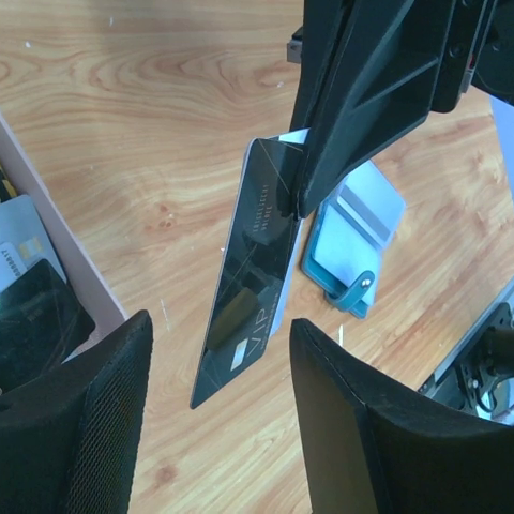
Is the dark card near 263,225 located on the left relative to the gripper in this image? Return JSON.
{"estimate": false}
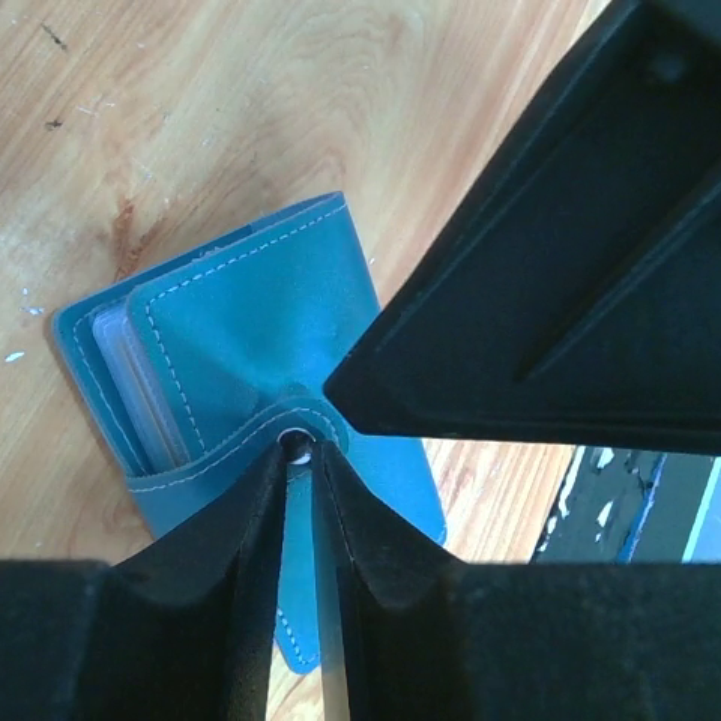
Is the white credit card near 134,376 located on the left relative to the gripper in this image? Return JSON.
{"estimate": true}
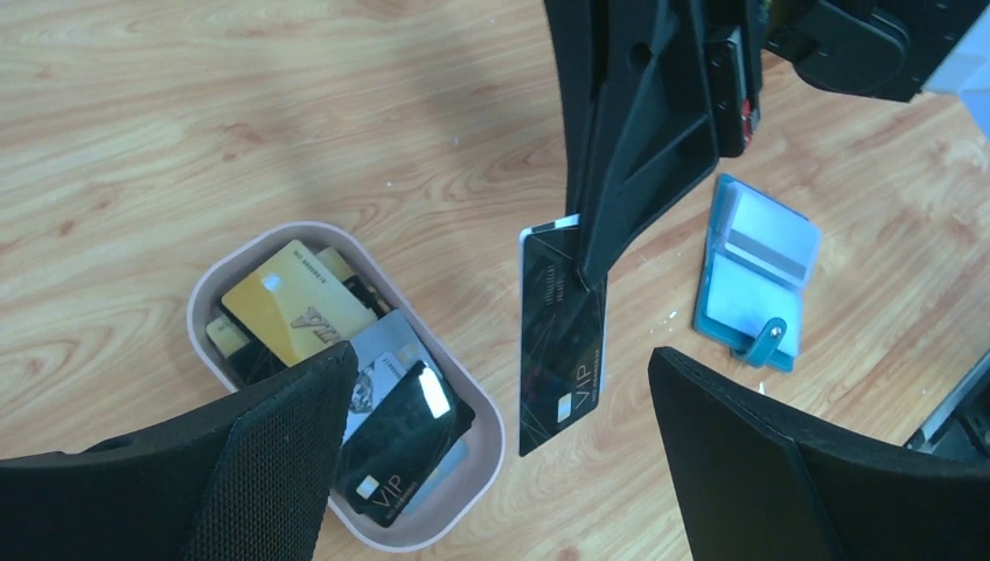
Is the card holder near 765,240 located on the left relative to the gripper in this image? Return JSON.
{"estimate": false}
